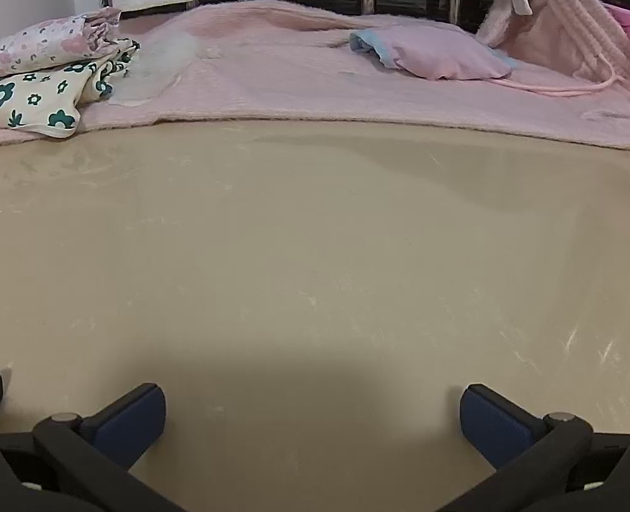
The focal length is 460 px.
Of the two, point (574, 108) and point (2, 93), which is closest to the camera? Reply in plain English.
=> It looks like point (2, 93) is nearer.
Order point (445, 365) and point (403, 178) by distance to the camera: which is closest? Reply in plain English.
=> Going with point (445, 365).
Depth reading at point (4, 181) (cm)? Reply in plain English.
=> Maybe 31.4 cm.
